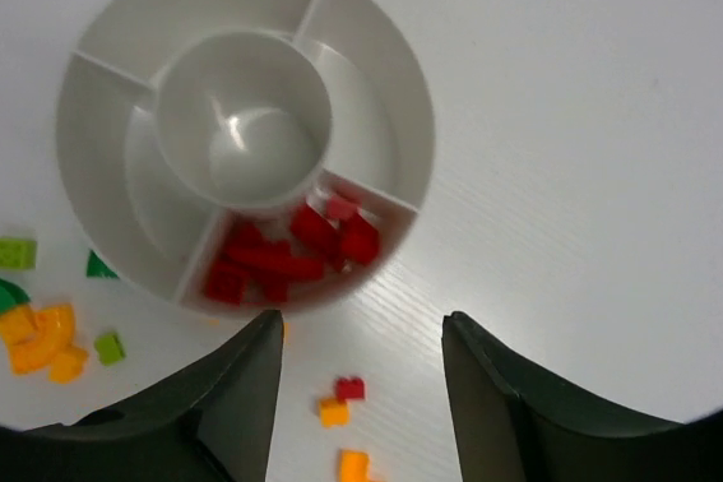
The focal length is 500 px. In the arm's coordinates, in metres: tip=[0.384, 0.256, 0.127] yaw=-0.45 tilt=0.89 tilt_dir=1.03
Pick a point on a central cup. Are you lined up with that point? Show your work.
Central cup: at (241, 103)
Spot straight below the gripper: (347, 305)
Gap right in the image ≈ -0.048 m
Gap up in the image ≈ 0.095 m
Image right, in the arm's axes = (cos(yaw), sin(yaw)) = (cos(-0.45), sin(-0.45)) = (0.900, -0.435)
Image up, in the arm's axes = (-sin(yaw), cos(yaw)) = (0.435, 0.900)
Move = gap right × image right + gap up × image up = -0.048 × (0.900, -0.435) + 0.095 × (0.435, 0.900) = (-0.002, 0.106) m
Goal = tip + move = (0.384, 0.256) + (-0.002, 0.106) = (0.382, 0.362) m
Distance to move = √((-0.002)² + 0.106²) = 0.106 m
Lined up (within 0.02 m)? 0.106 ≥ 0.02, so no
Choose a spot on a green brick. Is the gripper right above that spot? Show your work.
Green brick: at (12, 253)
Spot straight below the gripper: (347, 305)
Gap right in the image ≈ -0.171 m
Gap up in the image ≈ 0.022 m
Image right, in the arm's axes = (cos(yaw), sin(yaw)) = (cos(-0.45), sin(-0.45)) = (0.900, -0.435)
Image up, in the arm's axes = (-sin(yaw), cos(yaw)) = (0.435, 0.900)
Move = gap right × image right + gap up × image up = -0.171 × (0.900, -0.435) + 0.022 × (0.435, 0.900) = (-0.144, 0.094) m
Goal = tip + move = (0.384, 0.256) + (-0.144, 0.094) = (0.240, 0.350) m
Distance to move = √((-0.144)² + 0.094²) = 0.172 m
Lined up (within 0.02 m)? 0.172 ≥ 0.02, so no
